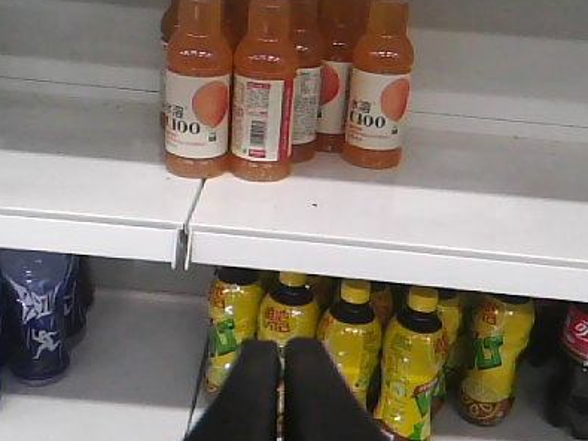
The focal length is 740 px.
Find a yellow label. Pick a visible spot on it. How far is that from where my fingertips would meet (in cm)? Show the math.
Where the fingertips would meet: at (277, 393), depth ≈ 12.0 cm
Yellow label: at (411, 358), depth ≈ 75.4 cm
Ahead = object depth - fingertip depth = 75.4 - 12.0 = 63.4 cm
Right of the fingertips ≈ 13.7 cm
Down from the fingertips ≈ 12.2 cm
Distance = √(ahead² + right² + down²) = √(63.4² + 13.7² + 12.2²) = 66.0 cm
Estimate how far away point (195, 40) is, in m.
0.695
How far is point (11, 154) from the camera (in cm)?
76.4
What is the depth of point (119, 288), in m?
1.092
